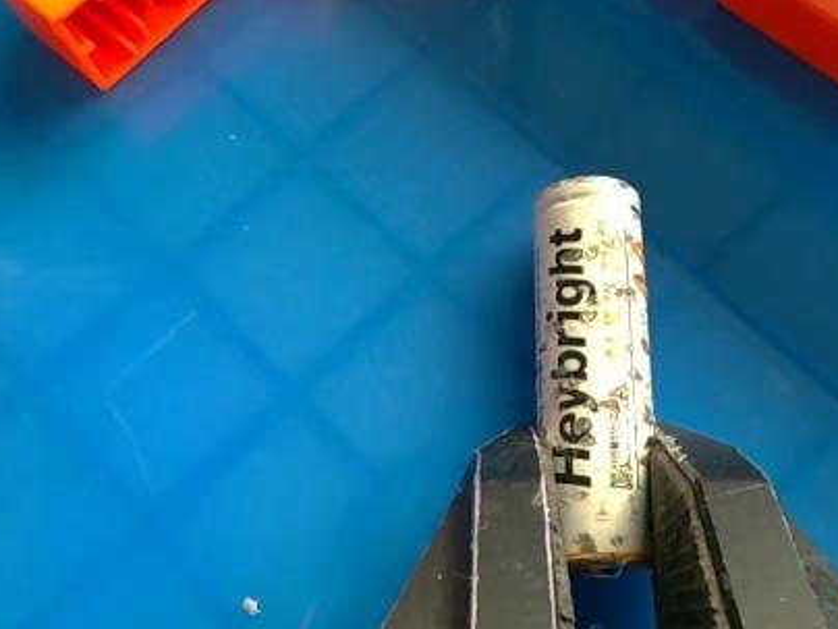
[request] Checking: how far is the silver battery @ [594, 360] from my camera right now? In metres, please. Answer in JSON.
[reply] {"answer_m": 0.097}
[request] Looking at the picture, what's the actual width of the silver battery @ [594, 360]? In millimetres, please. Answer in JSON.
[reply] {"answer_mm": 13}
